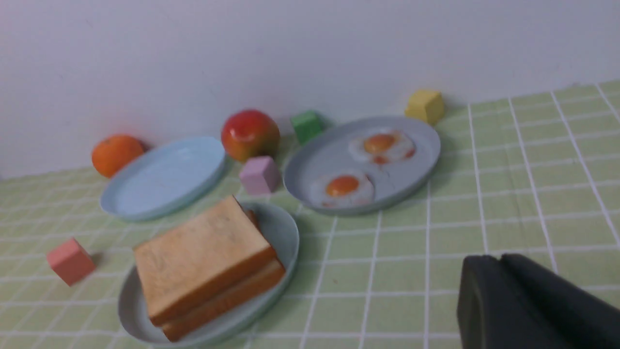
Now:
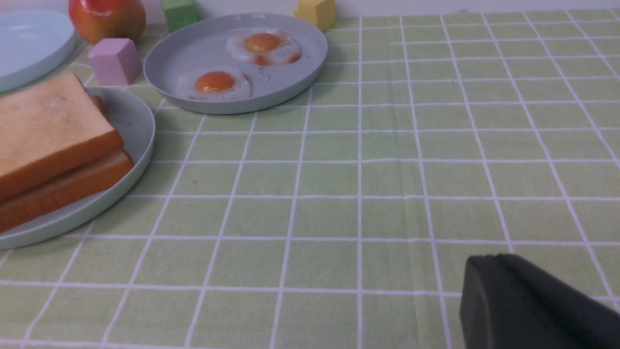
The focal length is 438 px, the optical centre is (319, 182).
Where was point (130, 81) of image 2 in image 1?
[272, 190]
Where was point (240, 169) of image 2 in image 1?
[372, 267]
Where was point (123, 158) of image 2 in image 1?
[276, 265]
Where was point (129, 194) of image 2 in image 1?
[282, 295]
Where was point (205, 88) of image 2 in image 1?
[334, 192]
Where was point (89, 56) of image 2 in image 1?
[240, 175]
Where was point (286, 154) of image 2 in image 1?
[413, 250]
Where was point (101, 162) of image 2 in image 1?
[260, 270]
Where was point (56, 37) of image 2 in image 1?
[211, 158]
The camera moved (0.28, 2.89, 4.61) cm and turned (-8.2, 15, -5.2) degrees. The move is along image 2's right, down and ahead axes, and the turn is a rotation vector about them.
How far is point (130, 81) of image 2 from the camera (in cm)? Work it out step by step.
Same point in image 1: (272, 190)
Lens distortion: small
With the camera's turn undone = (272, 190) rotated by (8.2, -15, 5.2) degrees = (151, 115)
Shift in y = 115 - 81 = 34 px
Pixels from centre = 115 - 182 = -67 px
Depth = (focal length · move down - pixels from centre · move ahead) / shift = (438 · 2.89 - (-67) · 4.61) / 34 = (1265.82 - (-308.87)) / 34 = 1574.69 / 34 = 46.3 cm
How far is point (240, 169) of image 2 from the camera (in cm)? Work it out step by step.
Same point in image 1: (372, 267)
Lens distortion: small
With the camera's turn undone = (372, 267) rotated by (8.2, -15, 5.2) degrees = (252, 202)
Shift in y = 202 - 169 = 33 px
Pixels from centre = 202 - 182 = 20 px
Depth = (focal length · move down - pixels from centre · move ahead) / shift = (438 · 2.89 - 20 · 4.61) / 33 = (1265.82 - 92.2) / 33 = 1173.62 / 33 = 35.6 cm
